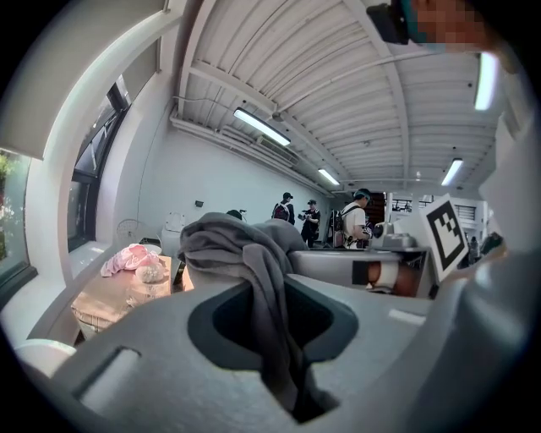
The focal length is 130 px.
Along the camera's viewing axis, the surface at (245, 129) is 2613 millimetres out.
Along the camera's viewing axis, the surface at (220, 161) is 2930 millimetres out.
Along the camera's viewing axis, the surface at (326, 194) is 5316 millimetres out.
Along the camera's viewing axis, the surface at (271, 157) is 3265 millimetres out.
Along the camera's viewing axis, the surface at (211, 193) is 2895 millimetres out.
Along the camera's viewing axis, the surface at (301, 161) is 3543 millimetres out.
